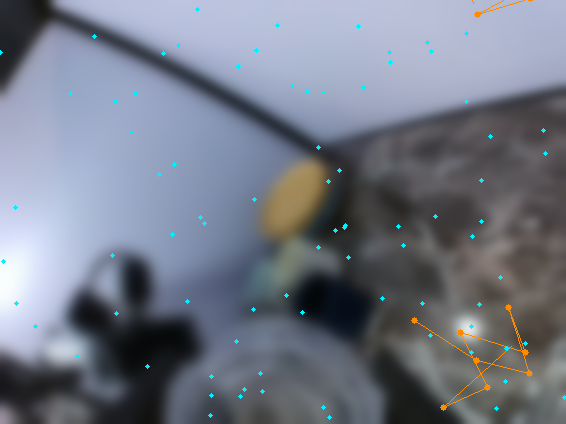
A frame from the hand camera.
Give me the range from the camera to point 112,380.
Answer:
237 mm
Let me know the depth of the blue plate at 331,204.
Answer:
576 mm
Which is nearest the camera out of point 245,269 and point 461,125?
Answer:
Point 461,125
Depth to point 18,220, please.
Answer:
631 mm
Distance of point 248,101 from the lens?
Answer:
815 mm
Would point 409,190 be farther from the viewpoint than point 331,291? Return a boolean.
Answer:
True
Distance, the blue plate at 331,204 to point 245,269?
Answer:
391 mm
